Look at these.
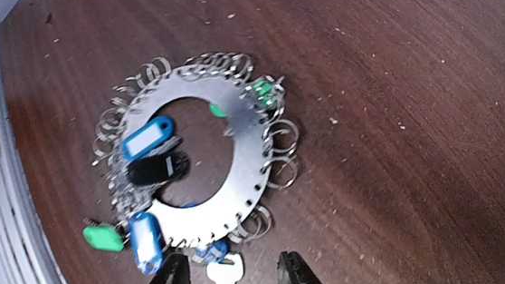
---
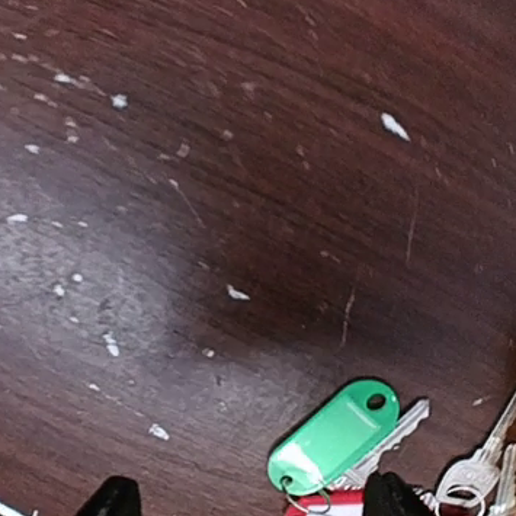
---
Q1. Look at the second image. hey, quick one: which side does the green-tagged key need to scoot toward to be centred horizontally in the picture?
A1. left

